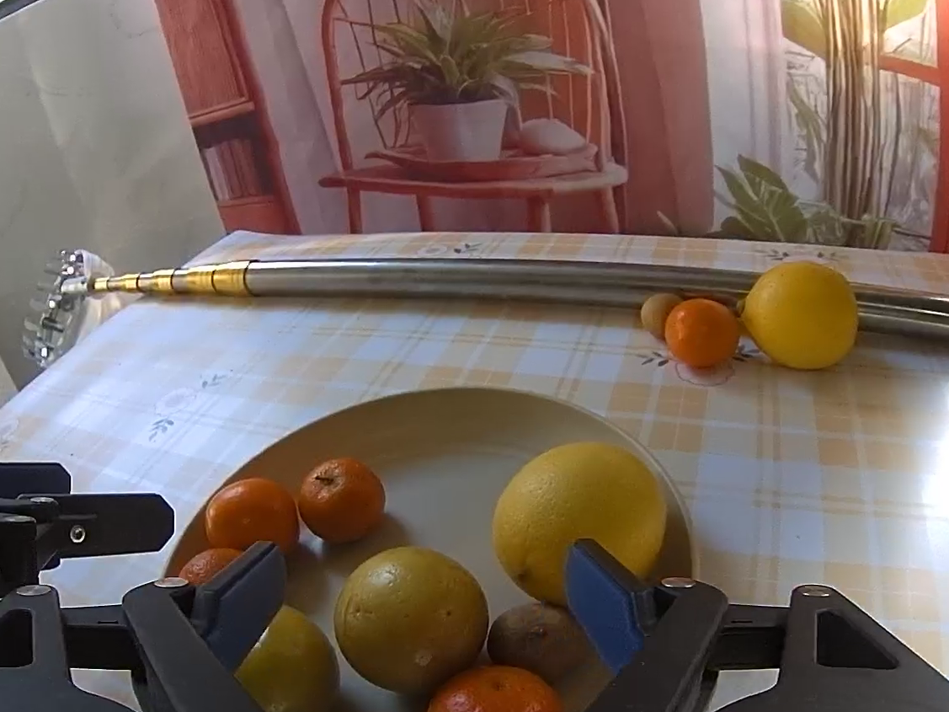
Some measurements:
Taking the plate located at (443, 452) as the reference, is the yellow fruit located at (583, 489) closer or farther from the camera's point of view?

Closer

Which direction, right or left, gets the orange located at (339, 493) over to the yellow fruit located at (583, 489)?

Right

Estimate the width of the orange located at (339, 493): is it above 5cm?

No

how far and which way, in camera directions (left/right, up/down, forward/back), is the plate located at (443, 452) from the orange located at (339, 493)? In centimetres, please.

4.1cm to the right; 1.3cm up; 4.3cm forward

